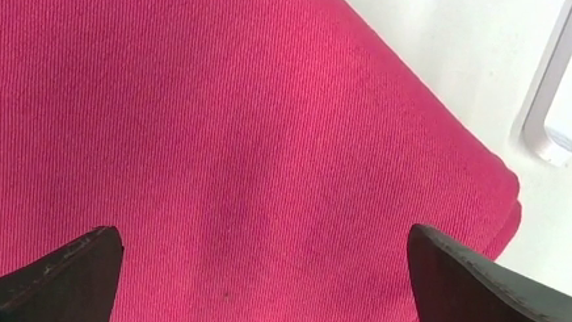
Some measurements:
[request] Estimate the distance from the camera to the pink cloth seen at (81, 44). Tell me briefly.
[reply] About 19.4 centimetres.
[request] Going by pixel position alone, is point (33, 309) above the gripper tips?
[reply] No.
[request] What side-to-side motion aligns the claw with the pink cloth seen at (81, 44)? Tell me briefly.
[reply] 6.9 centimetres to the left.
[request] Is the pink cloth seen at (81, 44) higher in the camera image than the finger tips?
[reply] Yes.
